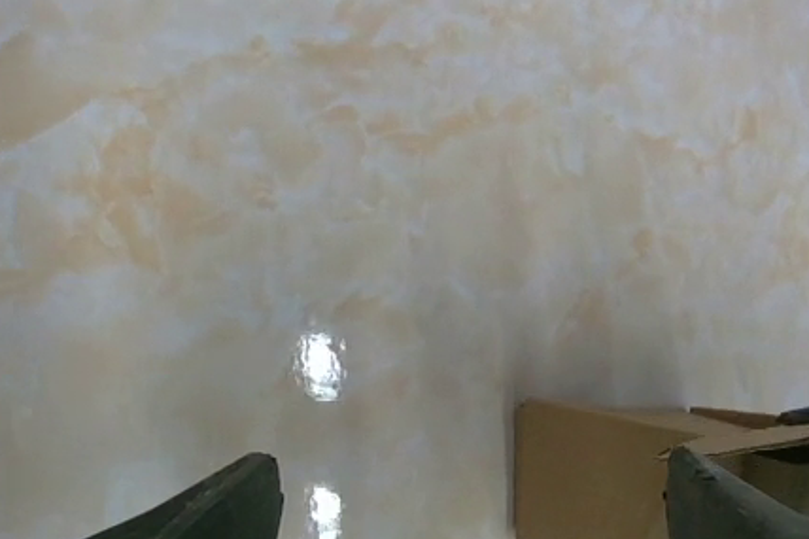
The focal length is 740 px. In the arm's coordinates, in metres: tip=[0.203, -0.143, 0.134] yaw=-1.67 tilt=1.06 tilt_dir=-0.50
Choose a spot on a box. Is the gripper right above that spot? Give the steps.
Box: pixel (598, 490)
Spot straight below the gripper: (265, 450)
Error right in the image ≈ 0.105 m
Error up in the image ≈ -0.015 m
Image right, in the arm's axes = (cos(yaw), sin(yaw)) = (cos(-1.67), sin(-1.67)) = (-0.099, -0.995)
Image up, in the arm's axes = (-sin(yaw), cos(yaw)) = (0.995, -0.099)
Move = error right × image right + error up × image up = 0.105 × (-0.099, -0.995) + (-0.015) × (0.995, -0.099) = (-0.025, -0.103) m
New position = tip + move = (0.203, -0.143) + (-0.025, -0.103) = (0.178, -0.246) m
Distance to move = √((-0.025)² + (-0.103)²) = 0.106 m
Lined up (within 0.02 m)? 0.106 ≥ 0.02, so no
